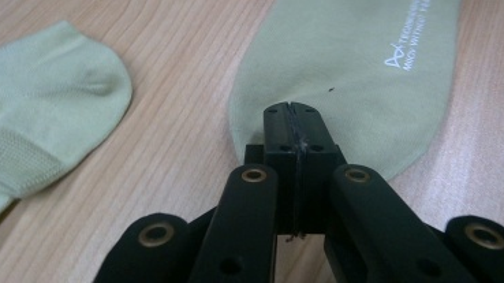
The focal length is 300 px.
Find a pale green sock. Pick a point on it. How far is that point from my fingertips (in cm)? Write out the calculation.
Where the fingertips would meet: pixel (286, 138), depth ≈ 11.4 cm
Pale green sock: pixel (350, 54), depth ≈ 10.9 cm
Ahead = object depth - fingertip depth = 10.9 - 11.4 = -0.5 cm
Right of the fingertips ≈ 2.3 cm
Down from the fingertips ≈ -3.1 cm
Distance = √(ahead² + right² + down²) = √((-0.5)² + 2.3² + (-3.1)²) = 3.9 cm
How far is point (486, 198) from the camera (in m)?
0.095
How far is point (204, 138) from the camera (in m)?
0.121
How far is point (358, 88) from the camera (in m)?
0.100
